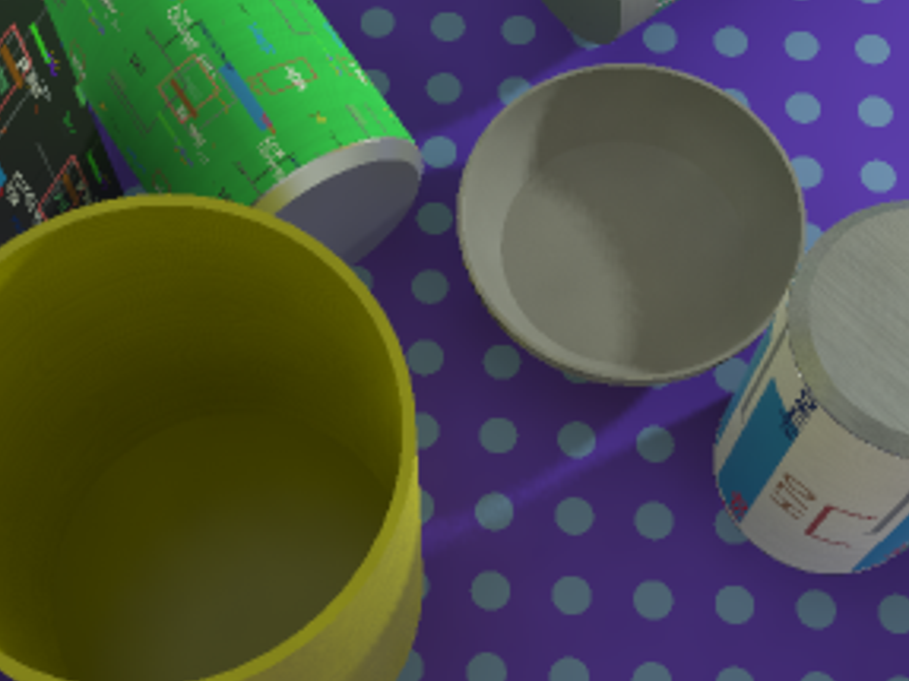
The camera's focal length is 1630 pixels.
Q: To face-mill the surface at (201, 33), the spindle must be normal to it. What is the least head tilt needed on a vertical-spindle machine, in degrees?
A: Roughly 5 deg
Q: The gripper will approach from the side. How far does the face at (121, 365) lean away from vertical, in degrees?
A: Roughly 0 deg
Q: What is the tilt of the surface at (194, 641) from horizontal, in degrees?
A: Roughly 0 deg
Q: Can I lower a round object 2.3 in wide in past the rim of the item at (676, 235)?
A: Yes
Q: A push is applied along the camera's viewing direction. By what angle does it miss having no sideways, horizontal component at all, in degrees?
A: Roughly 21 deg
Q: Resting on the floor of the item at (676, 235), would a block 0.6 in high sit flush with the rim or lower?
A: Yes
